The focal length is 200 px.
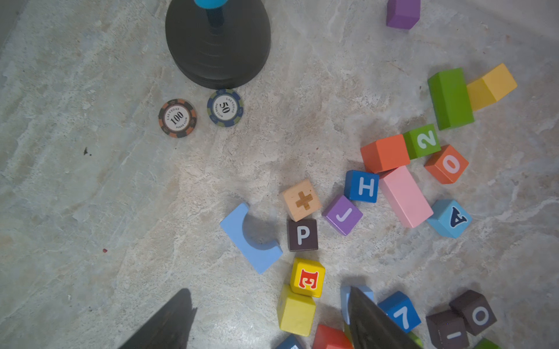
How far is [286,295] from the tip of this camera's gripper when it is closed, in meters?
0.104

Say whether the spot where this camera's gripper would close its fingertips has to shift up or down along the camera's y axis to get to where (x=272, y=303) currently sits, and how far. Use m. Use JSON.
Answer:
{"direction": "down", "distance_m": 0.069}

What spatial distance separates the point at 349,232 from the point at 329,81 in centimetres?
16.1

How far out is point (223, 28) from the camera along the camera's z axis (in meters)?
0.203

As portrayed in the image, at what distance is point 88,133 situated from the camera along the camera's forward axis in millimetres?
207

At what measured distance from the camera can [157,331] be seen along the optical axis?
66 millimetres

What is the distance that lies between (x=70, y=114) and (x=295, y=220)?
0.848 ft

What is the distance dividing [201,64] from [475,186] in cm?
33.0

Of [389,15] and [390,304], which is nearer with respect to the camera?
[390,304]

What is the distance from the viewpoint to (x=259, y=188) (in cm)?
21.3

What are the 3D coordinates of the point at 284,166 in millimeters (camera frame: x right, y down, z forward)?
(14, -18, 216)

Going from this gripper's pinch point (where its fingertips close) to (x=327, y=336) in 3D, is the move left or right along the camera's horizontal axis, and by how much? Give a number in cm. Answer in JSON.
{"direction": "right", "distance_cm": 5.6}

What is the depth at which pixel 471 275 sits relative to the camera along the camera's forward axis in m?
0.219

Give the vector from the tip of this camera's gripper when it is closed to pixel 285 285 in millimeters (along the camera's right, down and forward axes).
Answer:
(15, 50, 111)

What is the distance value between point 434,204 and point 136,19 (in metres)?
0.385

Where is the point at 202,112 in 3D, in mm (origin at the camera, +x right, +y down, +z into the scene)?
(-76, -73, 215)

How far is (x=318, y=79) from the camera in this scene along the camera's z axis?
0.728ft

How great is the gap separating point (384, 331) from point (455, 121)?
0.805 feet

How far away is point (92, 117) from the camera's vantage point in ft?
0.684

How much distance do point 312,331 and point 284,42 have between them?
30.0 centimetres

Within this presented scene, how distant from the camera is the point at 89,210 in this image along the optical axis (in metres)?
0.202

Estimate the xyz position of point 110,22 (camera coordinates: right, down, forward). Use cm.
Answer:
(-17.7, -16.8, 21.6)

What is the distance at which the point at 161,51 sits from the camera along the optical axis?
217mm

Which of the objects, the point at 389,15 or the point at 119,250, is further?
the point at 389,15
